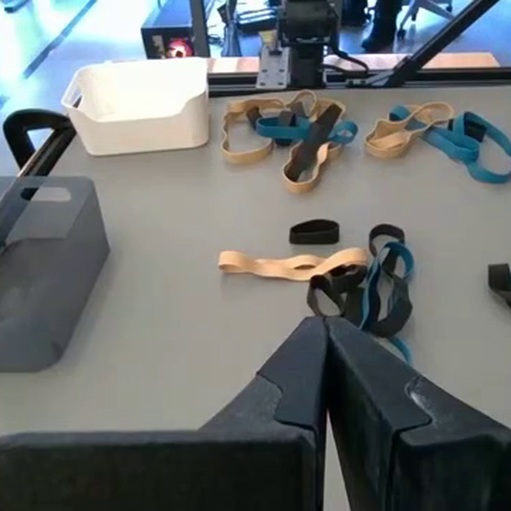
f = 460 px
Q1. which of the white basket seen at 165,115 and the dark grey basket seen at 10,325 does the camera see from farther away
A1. white basket

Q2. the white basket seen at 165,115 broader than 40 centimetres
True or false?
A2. False

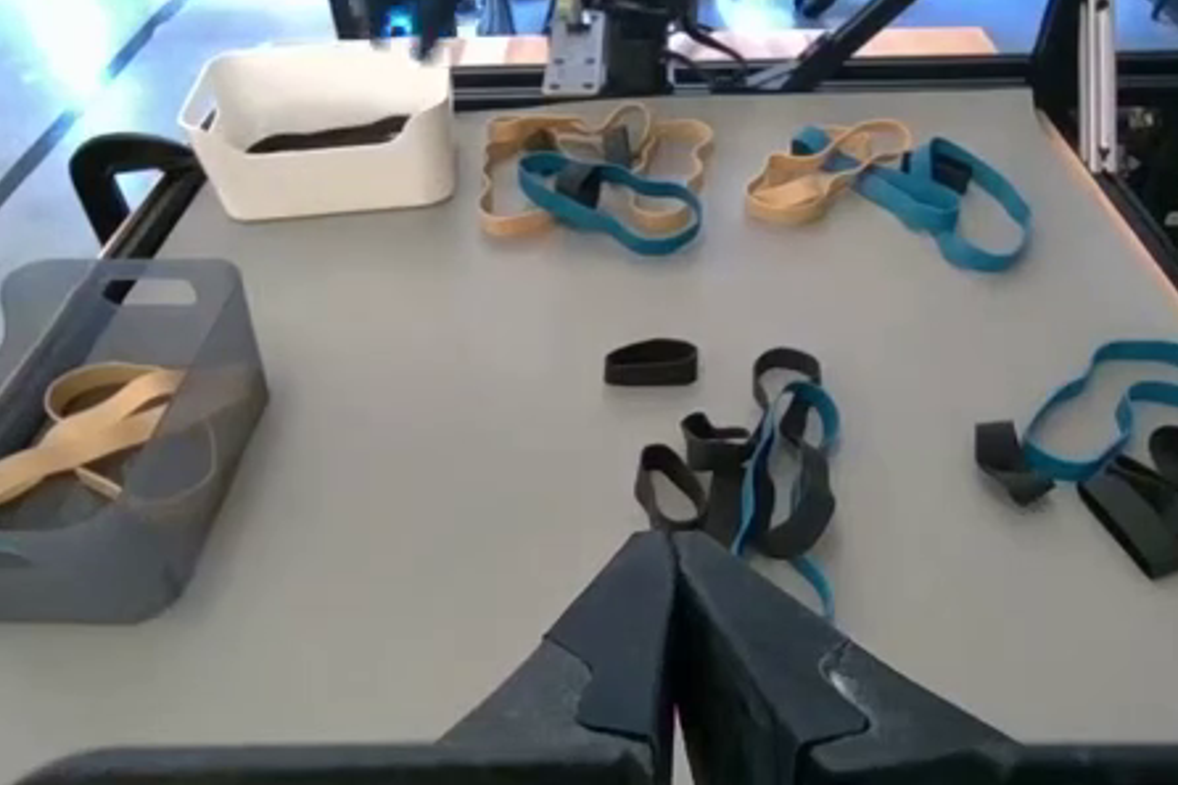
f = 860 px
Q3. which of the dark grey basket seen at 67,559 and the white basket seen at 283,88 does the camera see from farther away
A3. white basket

